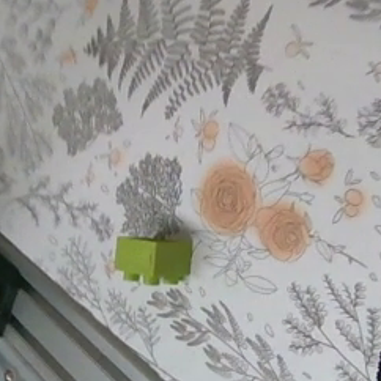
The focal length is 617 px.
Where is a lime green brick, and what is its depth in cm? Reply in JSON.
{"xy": [153, 257], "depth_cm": 33.7}
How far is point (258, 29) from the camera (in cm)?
35.0
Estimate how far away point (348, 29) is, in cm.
31.2
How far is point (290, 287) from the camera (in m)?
0.314
